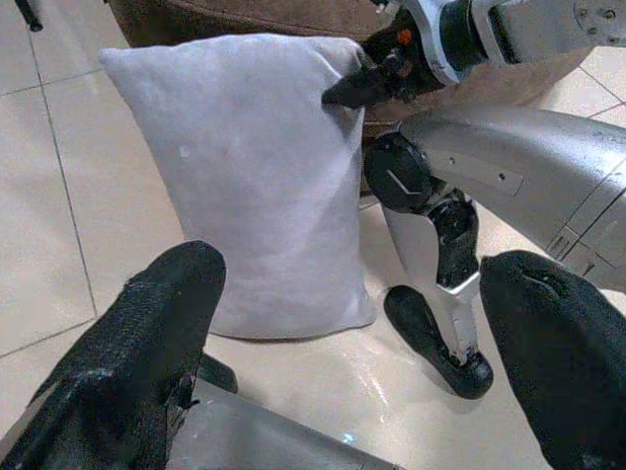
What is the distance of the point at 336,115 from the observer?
0.387 metres

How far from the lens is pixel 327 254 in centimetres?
49.2

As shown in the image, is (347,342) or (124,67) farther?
(347,342)

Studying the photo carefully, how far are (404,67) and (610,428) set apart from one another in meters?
0.299

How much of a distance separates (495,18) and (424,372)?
0.508 meters

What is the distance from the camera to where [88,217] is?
0.708m

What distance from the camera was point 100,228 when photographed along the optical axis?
2.291 feet

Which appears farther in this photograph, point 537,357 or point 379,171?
point 379,171

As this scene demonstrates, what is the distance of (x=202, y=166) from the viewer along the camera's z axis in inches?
16.00

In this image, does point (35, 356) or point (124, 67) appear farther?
point (35, 356)

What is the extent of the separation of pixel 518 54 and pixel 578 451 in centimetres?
26.7

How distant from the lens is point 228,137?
38.7cm

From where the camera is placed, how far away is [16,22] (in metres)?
0.903

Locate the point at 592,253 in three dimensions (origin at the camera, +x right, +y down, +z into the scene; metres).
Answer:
(0.180, 0.012, 0.262)

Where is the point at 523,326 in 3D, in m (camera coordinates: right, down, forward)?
(0.043, 0.019, 0.083)

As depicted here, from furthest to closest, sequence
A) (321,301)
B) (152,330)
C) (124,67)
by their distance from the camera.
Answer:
(321,301) > (124,67) > (152,330)

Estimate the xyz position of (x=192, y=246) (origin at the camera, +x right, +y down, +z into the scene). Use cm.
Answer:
(-2.8, 0.3, 9.6)

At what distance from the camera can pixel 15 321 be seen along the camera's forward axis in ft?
2.044

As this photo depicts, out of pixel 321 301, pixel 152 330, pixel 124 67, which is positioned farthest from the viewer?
pixel 321 301

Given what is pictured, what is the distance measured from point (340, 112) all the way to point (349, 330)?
0.377 metres

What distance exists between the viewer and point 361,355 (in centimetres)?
62.9

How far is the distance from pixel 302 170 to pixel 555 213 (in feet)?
0.742

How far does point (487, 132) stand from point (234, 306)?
382 mm
